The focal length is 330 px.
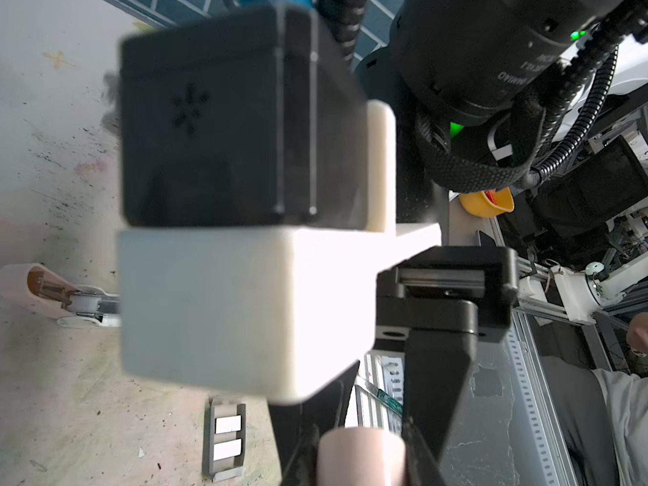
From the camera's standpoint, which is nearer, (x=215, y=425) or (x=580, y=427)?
(x=215, y=425)

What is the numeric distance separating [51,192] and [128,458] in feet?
0.750

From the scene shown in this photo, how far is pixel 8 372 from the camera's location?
10.43 inches

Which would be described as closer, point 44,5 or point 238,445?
point 238,445

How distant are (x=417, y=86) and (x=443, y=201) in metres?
0.044

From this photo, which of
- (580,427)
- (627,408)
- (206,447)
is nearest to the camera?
(206,447)

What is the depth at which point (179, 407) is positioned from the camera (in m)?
0.308

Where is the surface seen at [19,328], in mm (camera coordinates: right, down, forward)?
(-232, 61, 278)

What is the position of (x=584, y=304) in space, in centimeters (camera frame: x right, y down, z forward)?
(70.1, 15.5, 80.3)

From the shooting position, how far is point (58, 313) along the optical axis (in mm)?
268

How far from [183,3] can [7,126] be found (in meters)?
0.299

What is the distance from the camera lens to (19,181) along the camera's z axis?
0.319 meters

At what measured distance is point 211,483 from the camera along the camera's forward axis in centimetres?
29.7

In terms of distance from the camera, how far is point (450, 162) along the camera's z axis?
12.2 centimetres

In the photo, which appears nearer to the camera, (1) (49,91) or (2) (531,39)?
(2) (531,39)

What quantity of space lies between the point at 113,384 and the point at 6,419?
0.204 ft

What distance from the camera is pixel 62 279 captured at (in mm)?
305

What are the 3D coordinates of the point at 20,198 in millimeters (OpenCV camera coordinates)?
(-258, -37, 315)

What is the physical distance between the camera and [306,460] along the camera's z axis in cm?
7.7

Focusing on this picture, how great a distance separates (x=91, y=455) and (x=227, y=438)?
0.332 ft

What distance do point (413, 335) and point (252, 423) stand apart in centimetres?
29.0

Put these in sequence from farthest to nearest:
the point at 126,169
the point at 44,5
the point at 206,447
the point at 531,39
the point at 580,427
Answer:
the point at 580,427
the point at 44,5
the point at 206,447
the point at 531,39
the point at 126,169

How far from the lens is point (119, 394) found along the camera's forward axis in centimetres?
29.1
